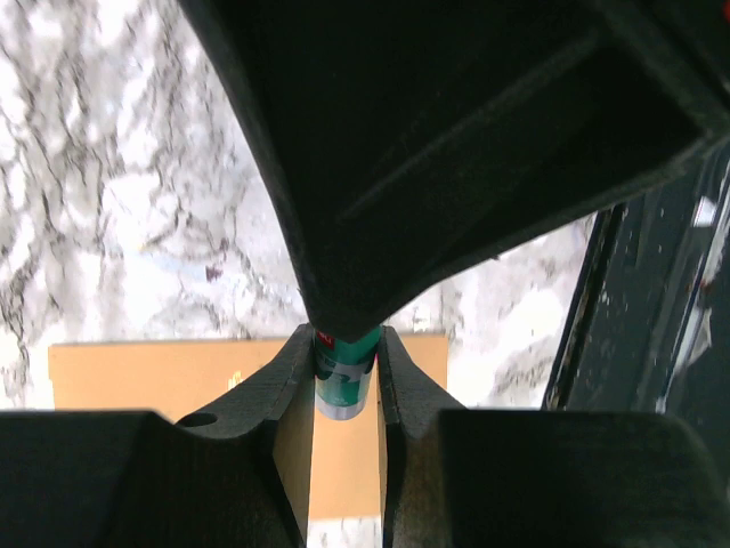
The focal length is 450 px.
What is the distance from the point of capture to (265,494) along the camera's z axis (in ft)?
0.231

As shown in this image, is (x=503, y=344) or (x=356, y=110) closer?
(x=356, y=110)

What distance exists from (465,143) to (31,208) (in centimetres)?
25.9

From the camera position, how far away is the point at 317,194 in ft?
0.242

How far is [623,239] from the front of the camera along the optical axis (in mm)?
272

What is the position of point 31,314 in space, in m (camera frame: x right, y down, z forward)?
(-0.183, 0.019, 0.239)

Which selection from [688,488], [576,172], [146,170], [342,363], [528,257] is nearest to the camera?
[688,488]

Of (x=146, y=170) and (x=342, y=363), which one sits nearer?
(x=342, y=363)

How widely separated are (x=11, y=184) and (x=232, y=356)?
5.76 inches

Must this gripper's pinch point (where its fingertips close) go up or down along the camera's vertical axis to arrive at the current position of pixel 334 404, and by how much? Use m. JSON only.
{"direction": "down", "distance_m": 0.021}

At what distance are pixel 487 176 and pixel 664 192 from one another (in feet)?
0.868

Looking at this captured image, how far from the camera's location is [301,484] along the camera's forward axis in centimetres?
11.1

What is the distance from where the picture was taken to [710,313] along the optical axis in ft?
0.915

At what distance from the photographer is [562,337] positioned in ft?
0.896

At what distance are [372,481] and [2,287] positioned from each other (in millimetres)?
232

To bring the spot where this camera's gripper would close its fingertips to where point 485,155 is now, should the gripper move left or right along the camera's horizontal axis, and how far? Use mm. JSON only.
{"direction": "right", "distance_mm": 24}

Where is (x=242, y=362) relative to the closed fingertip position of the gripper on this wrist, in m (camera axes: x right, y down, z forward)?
(-0.064, 0.028, 0.102)

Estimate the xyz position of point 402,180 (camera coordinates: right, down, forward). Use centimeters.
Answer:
(0.5, -1.5, 6.9)

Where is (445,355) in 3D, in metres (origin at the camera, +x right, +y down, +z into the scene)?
(0.045, 0.045, 0.263)

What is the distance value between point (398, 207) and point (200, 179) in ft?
0.654

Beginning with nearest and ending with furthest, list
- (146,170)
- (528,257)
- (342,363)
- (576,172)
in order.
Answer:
(576,172)
(342,363)
(146,170)
(528,257)

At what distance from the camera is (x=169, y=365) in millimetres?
247

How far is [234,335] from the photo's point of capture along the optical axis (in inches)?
9.89

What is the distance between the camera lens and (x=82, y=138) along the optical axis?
235mm

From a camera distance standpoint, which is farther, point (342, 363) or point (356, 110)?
point (342, 363)

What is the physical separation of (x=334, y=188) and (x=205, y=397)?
0.702 feet

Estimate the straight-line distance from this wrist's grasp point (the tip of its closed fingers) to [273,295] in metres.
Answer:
0.114
